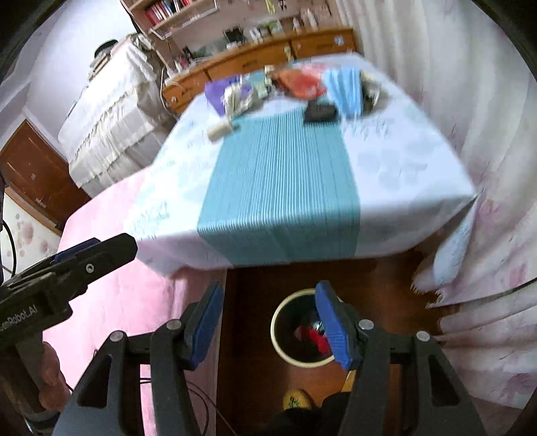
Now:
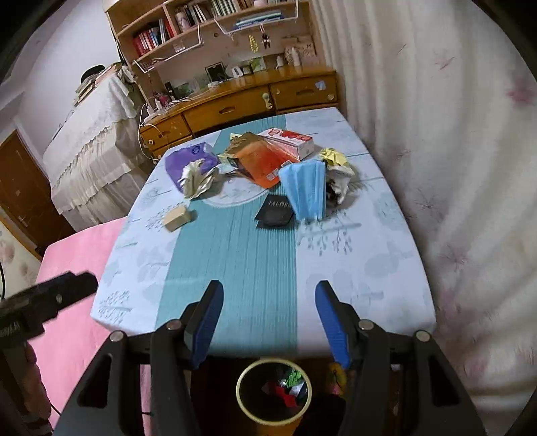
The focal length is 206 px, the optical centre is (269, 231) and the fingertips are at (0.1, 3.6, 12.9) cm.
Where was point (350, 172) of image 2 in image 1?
[379, 85]
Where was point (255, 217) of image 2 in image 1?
[301, 116]
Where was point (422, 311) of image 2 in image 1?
[462, 185]
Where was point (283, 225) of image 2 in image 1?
[328, 119]
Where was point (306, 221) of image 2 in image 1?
[347, 116]
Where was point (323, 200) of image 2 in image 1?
[361, 99]
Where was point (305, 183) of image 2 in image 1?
[344, 83]
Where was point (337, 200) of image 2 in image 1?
[372, 103]
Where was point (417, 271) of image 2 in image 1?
[450, 156]
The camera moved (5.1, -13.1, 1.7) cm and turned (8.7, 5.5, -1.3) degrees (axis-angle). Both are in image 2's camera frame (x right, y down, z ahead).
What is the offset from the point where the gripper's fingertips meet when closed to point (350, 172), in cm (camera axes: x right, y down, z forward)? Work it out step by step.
Same point in image 1: (379, 85)
Lens distortion: too large to triangulate
Estimated depth: about 31.2 cm
Right of the camera: about 13.4 cm
Down from the camera: about -9.8 cm
From the fingertips = (right, down, depth) - fingertips = (13.4, -9.8, 31.2) - (0.1, 3.6, 12.9) = (13.3, -13.4, 18.3) cm
Would closing now pinch that exact spot? no
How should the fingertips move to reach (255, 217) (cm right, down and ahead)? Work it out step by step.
Same point in image 1: (301, 116)
Lens distortion: too large to triangulate
Estimated depth: about 34.4 cm
Right of the camera = (x - centre x) * depth / focal length = (255 - 269) * 34.4 / 206 = -2.3 cm
Down from the camera = (y - centre y) * depth / focal length = (217 - 231) * 34.4 / 206 = -2.3 cm
From the fingertips = (right, down, depth) - fingertips = (-2.3, -2.3, 34.4) - (0.1, 3.6, 12.9) = (-2.4, -5.9, 21.5) cm
Would closing now pinch that exact spot? no
